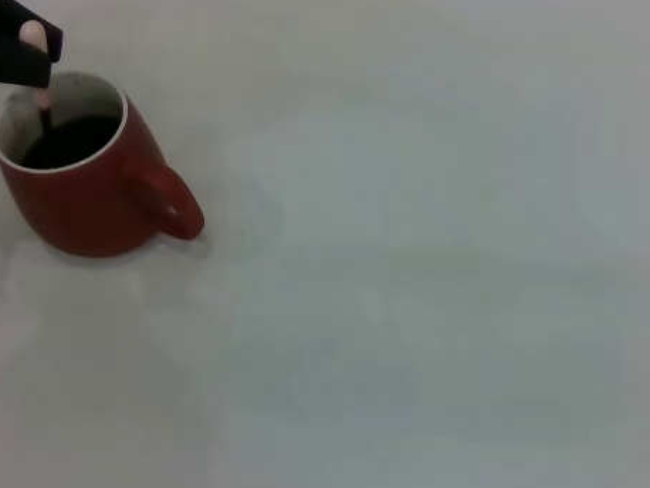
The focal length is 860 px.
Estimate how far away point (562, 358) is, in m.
0.54
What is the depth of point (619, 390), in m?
0.53
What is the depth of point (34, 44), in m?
0.47
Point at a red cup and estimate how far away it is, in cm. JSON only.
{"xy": [84, 187], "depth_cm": 52.5}
